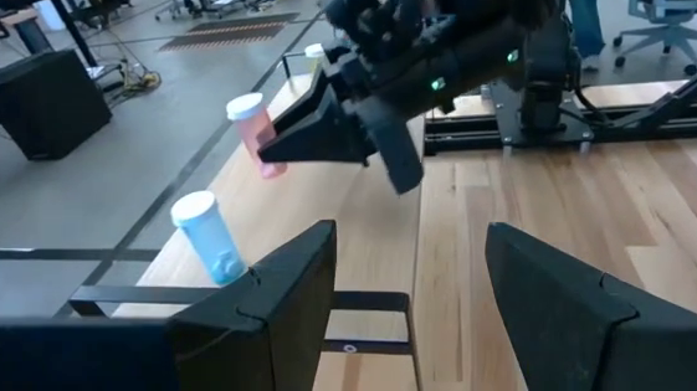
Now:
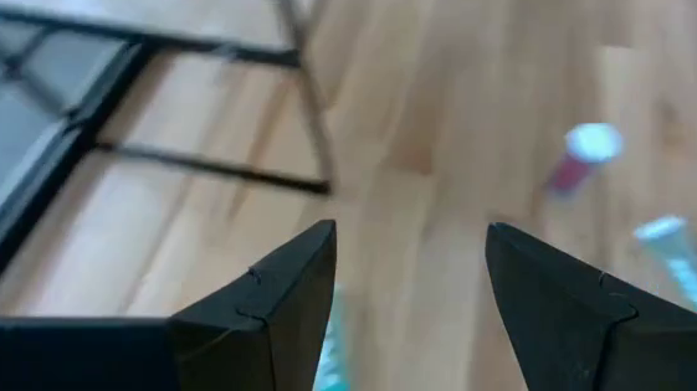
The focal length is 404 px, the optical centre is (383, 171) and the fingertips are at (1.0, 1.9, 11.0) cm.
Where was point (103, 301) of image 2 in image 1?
out of view
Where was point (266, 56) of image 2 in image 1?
[384, 347]
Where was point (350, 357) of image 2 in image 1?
out of view
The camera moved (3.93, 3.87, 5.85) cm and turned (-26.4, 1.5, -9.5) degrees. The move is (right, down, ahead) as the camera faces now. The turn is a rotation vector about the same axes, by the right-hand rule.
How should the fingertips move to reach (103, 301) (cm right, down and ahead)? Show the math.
Match in image 1: out of view, so can't triangulate
Depth ≈ 26.4 cm
Right of the camera ≈ -18.5 cm
Down from the camera ≈ 8.6 cm
From the fingertips = (right, down, depth) - fingertips = (-18.5, 8.6, 26.4) - (1.0, 1.9, 11.0) = (-19.5, 6.7, 15.4) cm
Between the fingers? no
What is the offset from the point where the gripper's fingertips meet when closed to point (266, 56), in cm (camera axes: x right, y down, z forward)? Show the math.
Match in image 1: (384, 347)
Lens distortion: small
With the camera's turn undone = (384, 347) rotated by (26.4, -1.5, 9.5) degrees = (362, 149)
Shift in x = 362 - 266 = 96 px
Pixels from centre = 362 - 383 = -21 px
Depth = (focal length * move right - pixels from centre * move ahead) / shift = (404 * 3.93 - (-21) * 5.85) / 96 = (1587.72 - (-122.85)) / 96 = 1710.57 / 96 = 17.8 cm
Right of the camera = (x - centre x) * depth / focal length = (266 - 383) * 17.8 / 404 = -5.2 cm
Down from the camera = (y - centre y) * depth / focal length = (56 - 171) * 17.8 / 404 = -5.1 cm
From the fingertips = (right, down, depth) - fingertips = (-5.2, -5.1, 17.8) - (1.0, 1.9, 11.0) = (-6.2, -7.0, 6.8) cm
Between the fingers? no
